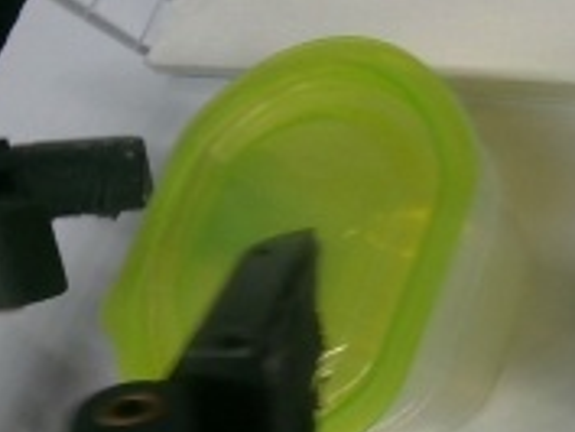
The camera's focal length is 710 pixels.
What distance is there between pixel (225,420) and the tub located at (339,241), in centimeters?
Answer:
8.5 centimeters.
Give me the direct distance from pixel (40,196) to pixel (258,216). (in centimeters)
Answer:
9.2 centimeters.
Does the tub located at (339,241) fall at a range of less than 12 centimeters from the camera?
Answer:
No.
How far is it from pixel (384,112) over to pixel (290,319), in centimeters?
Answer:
8.1 centimeters.
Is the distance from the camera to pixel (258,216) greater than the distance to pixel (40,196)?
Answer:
No.
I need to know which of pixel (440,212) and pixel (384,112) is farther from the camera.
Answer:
Pixel (384,112).
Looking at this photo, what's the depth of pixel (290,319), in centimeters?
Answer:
8.7 centimeters.
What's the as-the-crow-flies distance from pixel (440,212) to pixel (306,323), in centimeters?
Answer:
4.8 centimeters.
